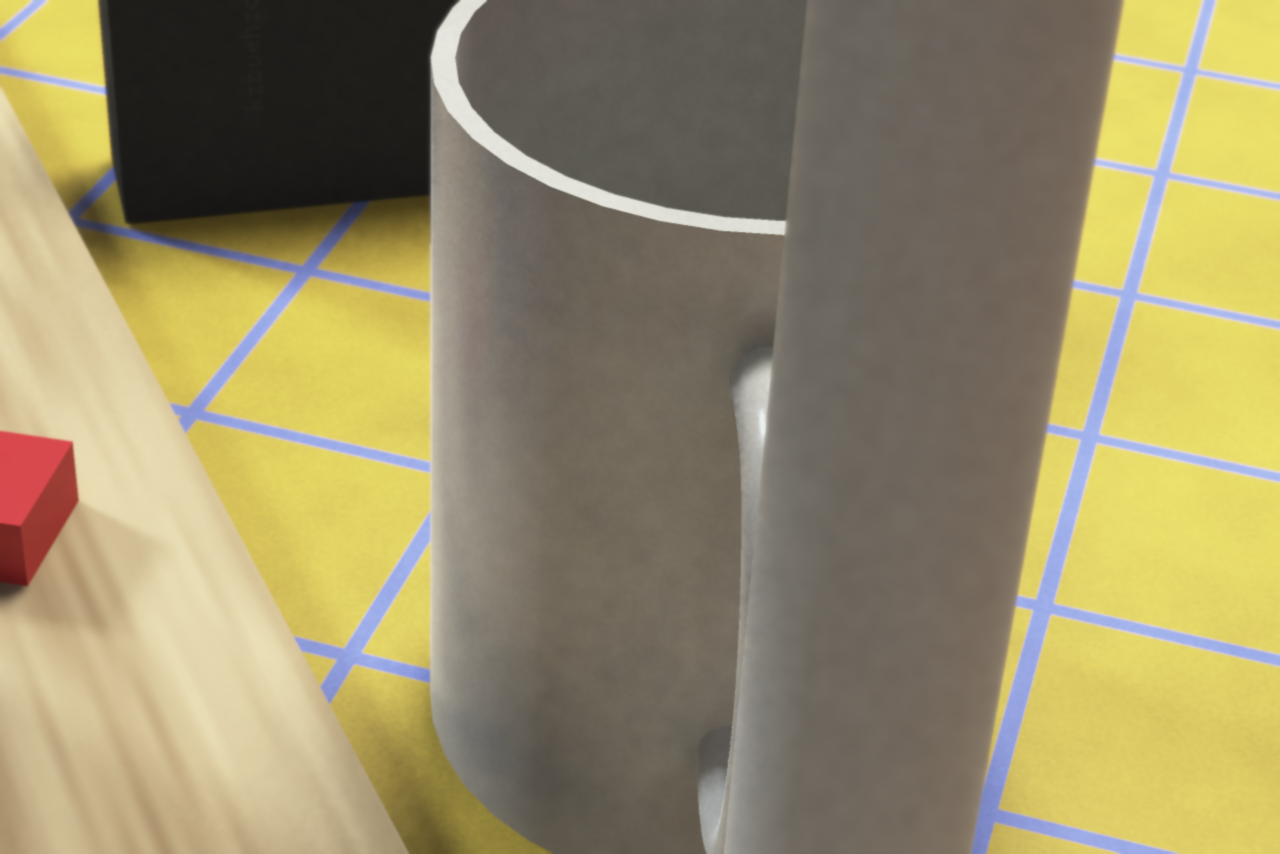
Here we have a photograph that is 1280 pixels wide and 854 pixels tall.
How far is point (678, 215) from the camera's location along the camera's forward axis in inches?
11.18

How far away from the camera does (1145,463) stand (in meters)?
0.431

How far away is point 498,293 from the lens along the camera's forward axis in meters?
0.303

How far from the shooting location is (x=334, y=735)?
345 millimetres

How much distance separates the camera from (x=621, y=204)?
28.5cm

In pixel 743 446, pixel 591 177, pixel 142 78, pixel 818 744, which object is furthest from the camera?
pixel 142 78

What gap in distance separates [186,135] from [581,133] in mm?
137

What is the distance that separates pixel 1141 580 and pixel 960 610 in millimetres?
238

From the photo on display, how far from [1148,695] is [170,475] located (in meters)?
0.155

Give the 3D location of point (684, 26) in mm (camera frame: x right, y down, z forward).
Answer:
(6, -57, 353)

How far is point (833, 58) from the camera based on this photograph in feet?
0.503

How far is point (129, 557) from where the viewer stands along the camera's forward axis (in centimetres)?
37.4

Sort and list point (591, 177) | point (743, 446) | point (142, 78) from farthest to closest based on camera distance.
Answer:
1. point (142, 78)
2. point (591, 177)
3. point (743, 446)

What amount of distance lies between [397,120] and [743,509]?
0.730 ft

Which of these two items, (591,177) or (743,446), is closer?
(743,446)

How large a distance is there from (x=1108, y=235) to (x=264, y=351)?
0.169 metres

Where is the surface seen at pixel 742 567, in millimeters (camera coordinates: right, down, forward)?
(11, 16, 275)

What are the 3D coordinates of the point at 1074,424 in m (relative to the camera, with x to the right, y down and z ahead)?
(0.077, 0.000, 0.439)

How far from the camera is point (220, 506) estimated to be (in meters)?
0.385

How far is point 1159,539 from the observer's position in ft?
1.356

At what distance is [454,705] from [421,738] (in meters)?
0.015

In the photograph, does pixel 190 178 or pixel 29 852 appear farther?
pixel 190 178
